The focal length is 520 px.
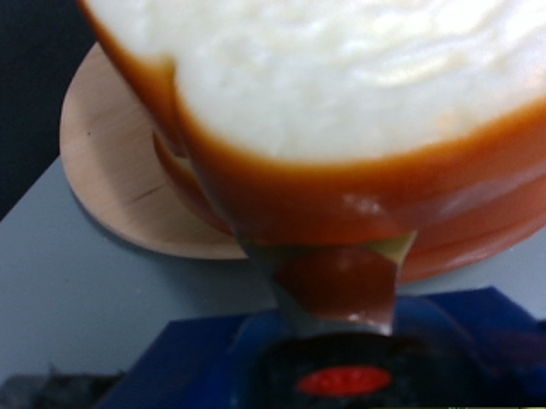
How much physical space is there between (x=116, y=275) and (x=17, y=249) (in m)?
0.036

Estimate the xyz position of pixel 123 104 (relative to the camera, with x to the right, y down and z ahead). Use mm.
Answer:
(-51, -32, 168)

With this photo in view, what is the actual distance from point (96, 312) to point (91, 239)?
2.4cm

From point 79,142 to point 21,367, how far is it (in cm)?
6.9

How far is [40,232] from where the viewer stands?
6.68 inches

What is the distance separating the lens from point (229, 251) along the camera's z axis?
143 mm

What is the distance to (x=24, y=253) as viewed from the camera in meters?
0.168

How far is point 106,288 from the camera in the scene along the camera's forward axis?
0.158 m

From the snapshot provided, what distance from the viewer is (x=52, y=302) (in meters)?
0.159

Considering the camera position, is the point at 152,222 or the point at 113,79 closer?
the point at 152,222

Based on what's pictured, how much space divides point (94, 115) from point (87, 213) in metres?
0.032

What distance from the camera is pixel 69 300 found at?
158mm

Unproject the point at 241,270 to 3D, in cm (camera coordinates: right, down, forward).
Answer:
(-1.2, 2.0, 15.3)

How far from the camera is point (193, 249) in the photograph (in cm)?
14.4

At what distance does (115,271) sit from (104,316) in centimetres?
1.3

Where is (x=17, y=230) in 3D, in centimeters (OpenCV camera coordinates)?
(-8.6, 0.9, 17.2)

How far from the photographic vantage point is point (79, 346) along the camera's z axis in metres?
0.152

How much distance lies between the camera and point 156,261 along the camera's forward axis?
0.159m
